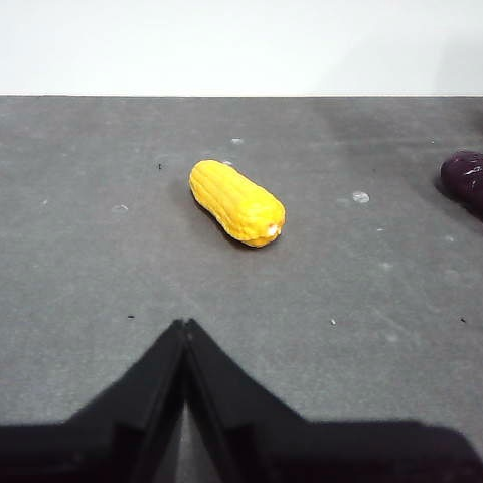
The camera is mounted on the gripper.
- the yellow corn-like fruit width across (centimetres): 4.7
